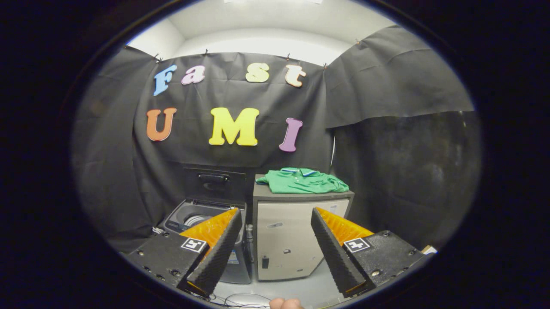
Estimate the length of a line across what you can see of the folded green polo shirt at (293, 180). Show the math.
Real size ≈ 36.1 cm
Edge pixels: (255, 180), (341, 180)
Apparent size = 341 - 255 = 86 px
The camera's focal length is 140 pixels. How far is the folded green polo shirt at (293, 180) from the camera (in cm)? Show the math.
Depth = focal length · real size / apparent size = 140 · 36.1 / 86 = 58.8 cm
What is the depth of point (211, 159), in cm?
95.3
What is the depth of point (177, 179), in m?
0.901
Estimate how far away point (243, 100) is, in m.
0.963
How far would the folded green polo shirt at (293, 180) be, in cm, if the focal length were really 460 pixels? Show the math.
Depth = focal length · real size / apparent size = 460 · 36.1 / 86 = 193.1 cm
